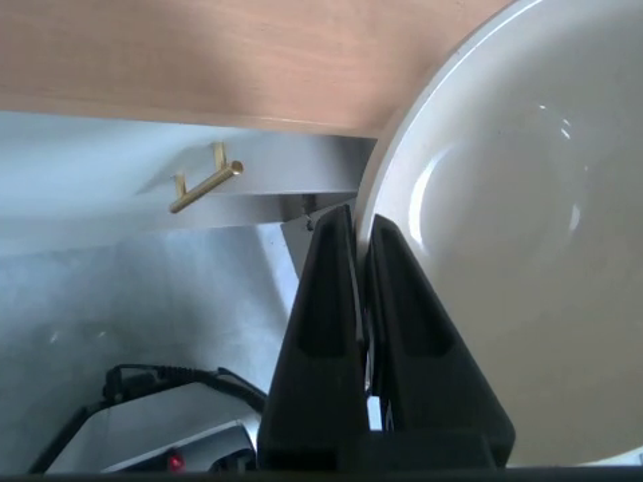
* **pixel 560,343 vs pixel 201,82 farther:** Pixel 201,82.
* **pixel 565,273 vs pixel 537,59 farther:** Pixel 565,273.
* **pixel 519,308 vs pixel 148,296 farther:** Pixel 148,296.
